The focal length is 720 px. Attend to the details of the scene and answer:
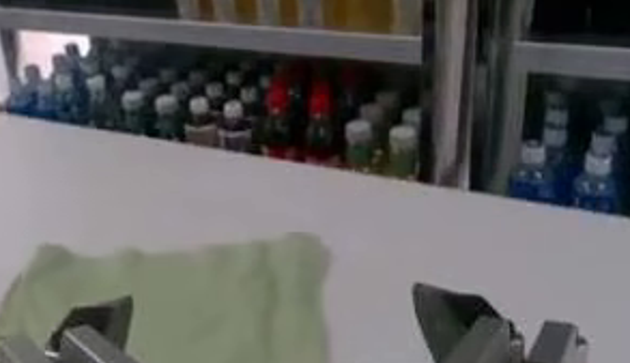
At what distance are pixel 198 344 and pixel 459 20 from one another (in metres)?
0.61

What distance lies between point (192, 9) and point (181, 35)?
0.04 meters

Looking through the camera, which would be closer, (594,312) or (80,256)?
(594,312)

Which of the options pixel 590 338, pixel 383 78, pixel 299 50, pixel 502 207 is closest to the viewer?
pixel 590 338

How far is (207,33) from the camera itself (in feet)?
3.60

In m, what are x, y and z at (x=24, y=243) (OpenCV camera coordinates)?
(-0.180, 0.039, 0.430)

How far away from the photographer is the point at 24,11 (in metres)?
1.25

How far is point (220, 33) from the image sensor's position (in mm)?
1087

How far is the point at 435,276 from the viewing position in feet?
1.26

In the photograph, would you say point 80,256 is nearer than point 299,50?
Yes

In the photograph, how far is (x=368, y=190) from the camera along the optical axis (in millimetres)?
464

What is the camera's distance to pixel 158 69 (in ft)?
4.49

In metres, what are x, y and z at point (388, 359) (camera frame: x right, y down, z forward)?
(0.032, 0.080, 0.329)

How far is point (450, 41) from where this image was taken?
85.7cm

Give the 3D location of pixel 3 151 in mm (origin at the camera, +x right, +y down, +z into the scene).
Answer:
(-249, -24, 550)

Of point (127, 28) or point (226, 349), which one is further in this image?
point (127, 28)

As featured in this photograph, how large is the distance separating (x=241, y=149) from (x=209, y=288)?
78.8 cm

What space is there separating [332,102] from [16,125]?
1.987ft

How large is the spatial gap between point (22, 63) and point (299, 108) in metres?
1.43

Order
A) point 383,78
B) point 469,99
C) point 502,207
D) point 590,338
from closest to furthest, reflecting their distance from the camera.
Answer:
point 590,338, point 502,207, point 469,99, point 383,78

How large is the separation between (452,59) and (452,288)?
0.54 metres

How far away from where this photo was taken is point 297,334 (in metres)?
0.35

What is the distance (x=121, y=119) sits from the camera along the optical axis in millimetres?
1307
